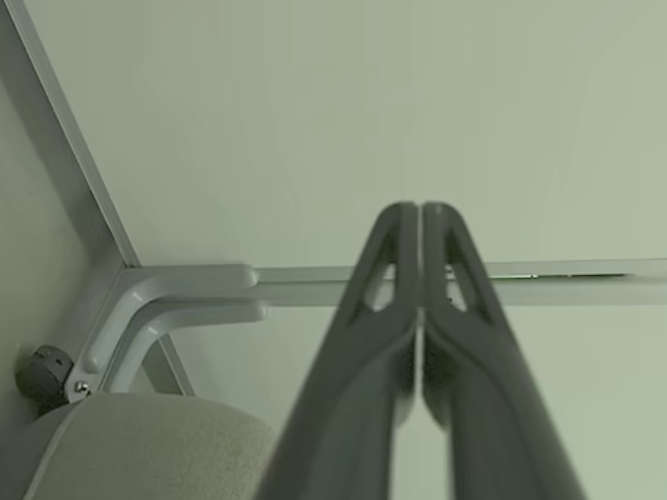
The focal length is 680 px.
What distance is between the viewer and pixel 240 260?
892 mm

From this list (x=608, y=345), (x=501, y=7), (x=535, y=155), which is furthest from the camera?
(x=608, y=345)

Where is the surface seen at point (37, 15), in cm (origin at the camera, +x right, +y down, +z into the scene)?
(-29.0, -23.1, 67.9)

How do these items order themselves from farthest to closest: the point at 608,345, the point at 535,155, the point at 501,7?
the point at 608,345, the point at 535,155, the point at 501,7

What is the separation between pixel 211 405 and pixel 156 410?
53 millimetres

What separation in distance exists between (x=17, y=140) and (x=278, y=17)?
34.8 centimetres

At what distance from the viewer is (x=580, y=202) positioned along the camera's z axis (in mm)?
762

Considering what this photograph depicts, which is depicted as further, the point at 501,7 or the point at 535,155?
the point at 535,155

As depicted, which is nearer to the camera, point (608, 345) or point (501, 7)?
point (501, 7)

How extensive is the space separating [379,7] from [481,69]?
121 mm

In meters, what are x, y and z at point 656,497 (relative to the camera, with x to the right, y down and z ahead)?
(0.542, 0.417, 1.123)

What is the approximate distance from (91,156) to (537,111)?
1.648 feet

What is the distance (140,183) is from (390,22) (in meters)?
0.361

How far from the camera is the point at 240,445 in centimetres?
67.5

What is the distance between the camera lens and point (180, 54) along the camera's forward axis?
69.1cm

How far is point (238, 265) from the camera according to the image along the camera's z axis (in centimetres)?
89.9

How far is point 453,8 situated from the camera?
62.3cm

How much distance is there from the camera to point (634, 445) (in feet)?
3.385

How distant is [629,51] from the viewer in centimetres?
62.8

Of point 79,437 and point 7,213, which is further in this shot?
point 7,213

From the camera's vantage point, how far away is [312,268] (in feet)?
2.919

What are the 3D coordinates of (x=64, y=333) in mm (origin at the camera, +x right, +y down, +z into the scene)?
(-326, 101, 874)

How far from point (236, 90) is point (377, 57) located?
154 millimetres
